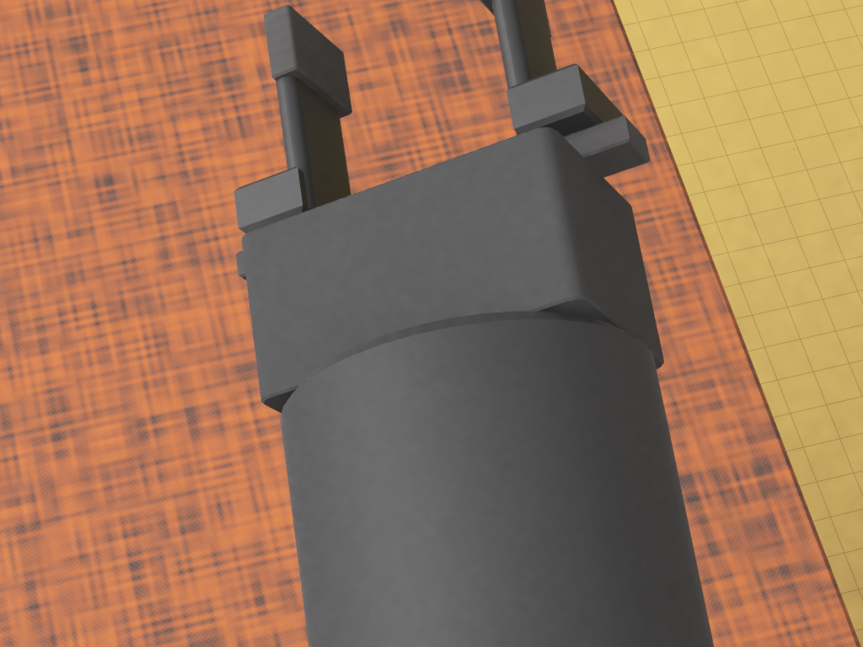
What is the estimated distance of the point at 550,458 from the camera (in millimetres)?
342

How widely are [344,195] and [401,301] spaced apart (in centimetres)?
5.6

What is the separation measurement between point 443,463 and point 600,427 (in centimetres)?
3.0

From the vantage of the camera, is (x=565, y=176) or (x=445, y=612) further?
(x=565, y=176)

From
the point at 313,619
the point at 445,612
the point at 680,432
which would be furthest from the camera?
the point at 680,432

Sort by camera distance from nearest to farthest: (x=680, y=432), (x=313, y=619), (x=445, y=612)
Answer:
(x=445, y=612) < (x=313, y=619) < (x=680, y=432)

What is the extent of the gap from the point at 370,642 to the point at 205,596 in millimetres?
305

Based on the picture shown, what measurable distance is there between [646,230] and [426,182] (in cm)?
33.8

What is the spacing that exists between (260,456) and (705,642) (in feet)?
1.076

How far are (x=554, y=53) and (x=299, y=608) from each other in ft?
0.785

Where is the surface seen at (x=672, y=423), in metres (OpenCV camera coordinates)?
(0.082, 0.034, 0.667)

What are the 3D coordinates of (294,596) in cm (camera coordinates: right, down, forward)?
(-4.4, 8.8, 63.5)

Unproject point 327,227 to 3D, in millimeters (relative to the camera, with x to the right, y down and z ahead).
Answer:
(-20, -19, 382)

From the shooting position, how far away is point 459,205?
14.60 inches

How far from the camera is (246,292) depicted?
689 millimetres

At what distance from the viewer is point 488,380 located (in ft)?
1.136

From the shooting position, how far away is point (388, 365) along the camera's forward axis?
351mm

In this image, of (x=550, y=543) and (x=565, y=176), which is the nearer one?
(x=550, y=543)

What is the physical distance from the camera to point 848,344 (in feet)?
4.888

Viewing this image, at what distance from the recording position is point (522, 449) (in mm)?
342

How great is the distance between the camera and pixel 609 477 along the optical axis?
34.5cm

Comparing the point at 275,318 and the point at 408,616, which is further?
the point at 275,318

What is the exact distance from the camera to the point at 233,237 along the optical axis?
27.54 inches
